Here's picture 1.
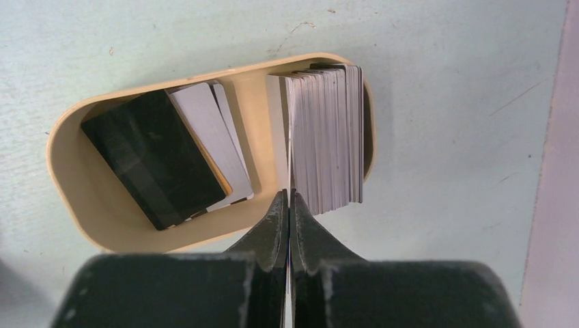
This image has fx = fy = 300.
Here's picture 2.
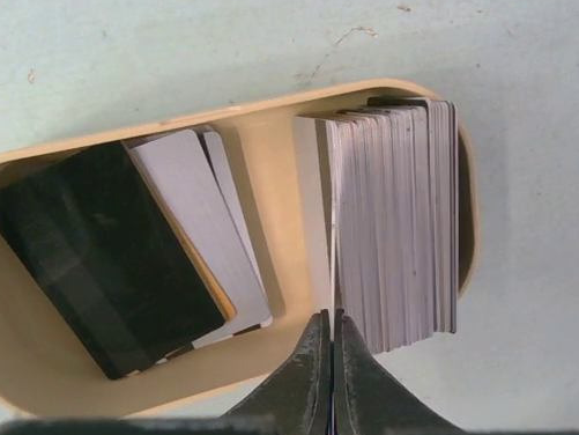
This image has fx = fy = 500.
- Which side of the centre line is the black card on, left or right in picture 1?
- left
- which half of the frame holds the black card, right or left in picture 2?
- left
